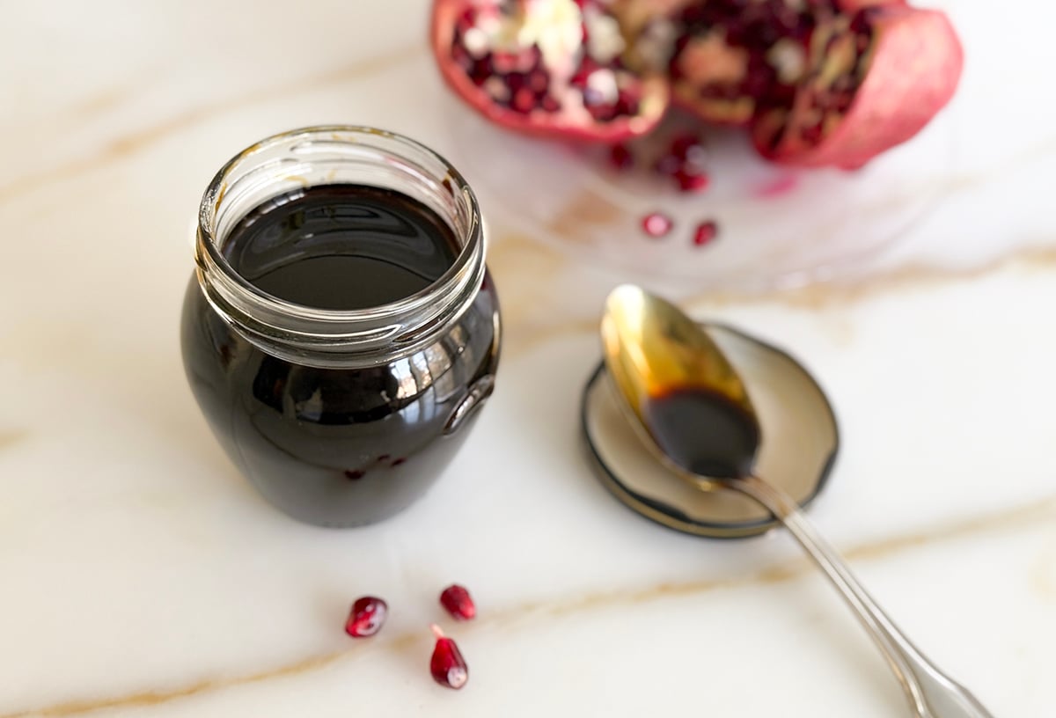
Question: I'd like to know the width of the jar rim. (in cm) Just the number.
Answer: 5.7

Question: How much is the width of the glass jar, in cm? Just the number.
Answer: 6.6

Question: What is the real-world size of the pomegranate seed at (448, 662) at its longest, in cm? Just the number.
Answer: 1.5

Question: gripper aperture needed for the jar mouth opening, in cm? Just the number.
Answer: 5.9

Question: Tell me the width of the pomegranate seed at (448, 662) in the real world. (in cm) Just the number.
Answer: 0.8

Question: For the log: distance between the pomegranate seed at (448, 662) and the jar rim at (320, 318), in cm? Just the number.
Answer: 8.8

